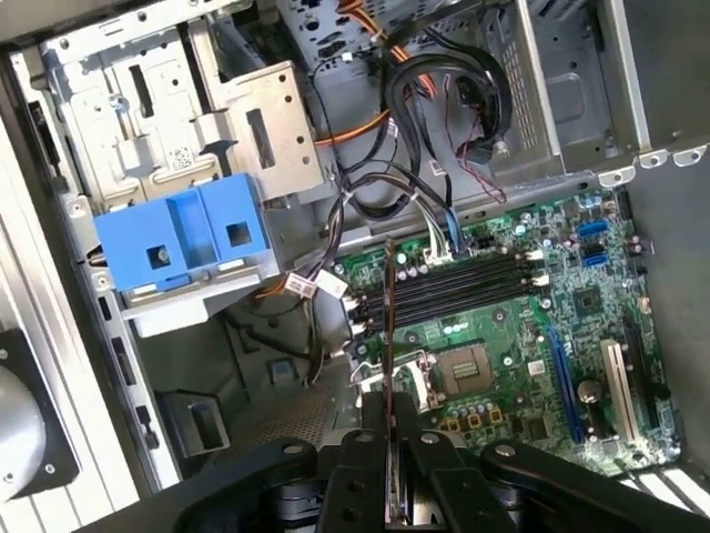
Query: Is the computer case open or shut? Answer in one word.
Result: Open
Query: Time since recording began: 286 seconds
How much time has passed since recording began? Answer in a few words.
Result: 286 seconds
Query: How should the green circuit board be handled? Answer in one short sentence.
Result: Hold it by its edges and avoid touching the exposed contacts.
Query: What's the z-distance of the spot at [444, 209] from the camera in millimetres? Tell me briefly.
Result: The spot at [444, 209] lies at roughly 318 millimeters from the camera.
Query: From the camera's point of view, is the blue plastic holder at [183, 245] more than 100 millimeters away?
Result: yes
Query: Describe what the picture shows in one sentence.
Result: A black gripper reaches over the inside of a metal computer case holding a green circuit board, bundled cables and a blue plastic part.
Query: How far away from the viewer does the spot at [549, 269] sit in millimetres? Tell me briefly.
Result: Relative to the camera, the spot at [549, 269] sits at a depth of 352 millimeters.
